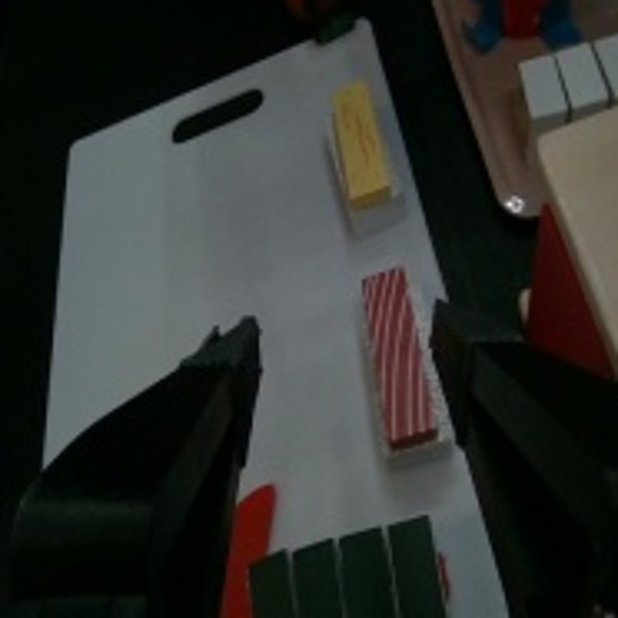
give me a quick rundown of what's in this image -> A dim wrist-camera view of two dark gripper fingers over a white cutting board holding toy-like blocks, including a yellow one, a red-and-white striped one and a dark green segmented one, with a tray and more items at the right.
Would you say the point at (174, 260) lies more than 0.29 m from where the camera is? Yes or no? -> Yes.
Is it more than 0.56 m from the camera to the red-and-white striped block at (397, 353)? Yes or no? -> No.
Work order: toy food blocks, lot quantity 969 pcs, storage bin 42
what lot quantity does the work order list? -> 969 pcs
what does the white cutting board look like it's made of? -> Plastic, by the look of it
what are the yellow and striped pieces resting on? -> They're on a white cutting board with a handle slot, set on a dark surface.
